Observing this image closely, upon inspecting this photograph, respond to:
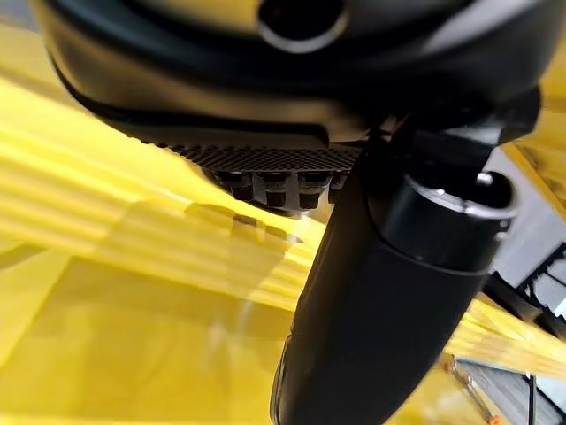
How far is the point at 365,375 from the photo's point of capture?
0.077 meters

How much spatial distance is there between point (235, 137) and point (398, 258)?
1.93 inches

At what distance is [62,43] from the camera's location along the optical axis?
5.0 centimetres

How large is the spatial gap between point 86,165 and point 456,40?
4.78 inches

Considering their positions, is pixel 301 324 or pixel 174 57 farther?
pixel 301 324

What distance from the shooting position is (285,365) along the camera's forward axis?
0.319ft

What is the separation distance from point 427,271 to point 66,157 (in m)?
0.127

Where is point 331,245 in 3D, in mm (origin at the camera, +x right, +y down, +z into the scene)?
(10, 6, 73)

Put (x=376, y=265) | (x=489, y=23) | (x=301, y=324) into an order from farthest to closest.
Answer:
1. (x=301, y=324)
2. (x=376, y=265)
3. (x=489, y=23)

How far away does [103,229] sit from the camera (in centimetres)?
10.6

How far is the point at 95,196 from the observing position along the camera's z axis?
10.2 centimetres

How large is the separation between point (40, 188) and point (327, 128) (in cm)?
10.6

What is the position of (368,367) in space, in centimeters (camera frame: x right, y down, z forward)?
(2.0, 4.0, 7.5)

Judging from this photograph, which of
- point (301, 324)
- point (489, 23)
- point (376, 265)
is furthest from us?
point (301, 324)

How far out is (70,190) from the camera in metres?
0.100

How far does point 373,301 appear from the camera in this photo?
0.067 m

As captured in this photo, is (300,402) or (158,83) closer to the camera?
(158,83)

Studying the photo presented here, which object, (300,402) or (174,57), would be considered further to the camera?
(300,402)

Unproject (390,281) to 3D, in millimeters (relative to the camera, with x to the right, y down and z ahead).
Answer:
(23, 14, 64)

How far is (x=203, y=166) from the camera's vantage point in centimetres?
9.6

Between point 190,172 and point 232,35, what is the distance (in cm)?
10.4

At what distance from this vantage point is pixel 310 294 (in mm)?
81
